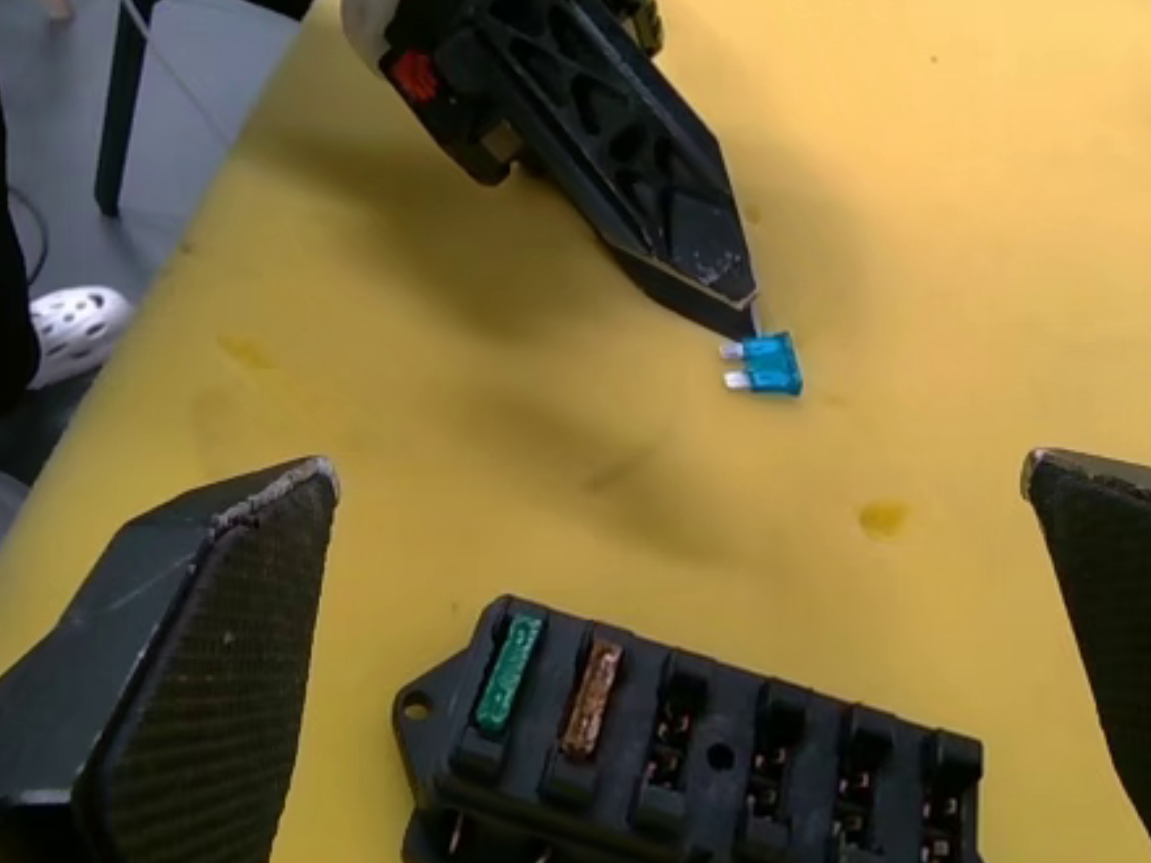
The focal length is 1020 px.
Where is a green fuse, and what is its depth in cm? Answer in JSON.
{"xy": [503, 683], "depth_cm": 16.1}
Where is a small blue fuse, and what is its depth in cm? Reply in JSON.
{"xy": [765, 359], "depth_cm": 25.8}
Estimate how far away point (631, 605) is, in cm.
21.2
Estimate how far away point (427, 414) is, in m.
0.234
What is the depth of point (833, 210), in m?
0.301
